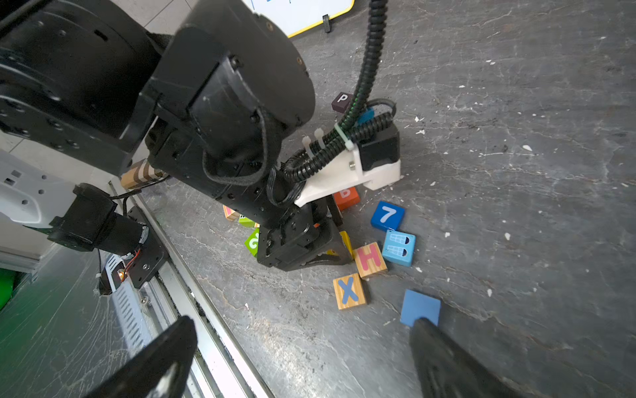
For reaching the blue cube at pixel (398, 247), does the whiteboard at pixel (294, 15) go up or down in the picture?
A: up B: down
B
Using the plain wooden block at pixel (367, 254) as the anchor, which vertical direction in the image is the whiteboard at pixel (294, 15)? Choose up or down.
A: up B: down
A
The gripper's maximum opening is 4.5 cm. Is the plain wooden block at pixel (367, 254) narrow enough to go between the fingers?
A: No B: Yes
B
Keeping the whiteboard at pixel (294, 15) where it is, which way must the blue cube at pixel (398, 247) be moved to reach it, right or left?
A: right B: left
B
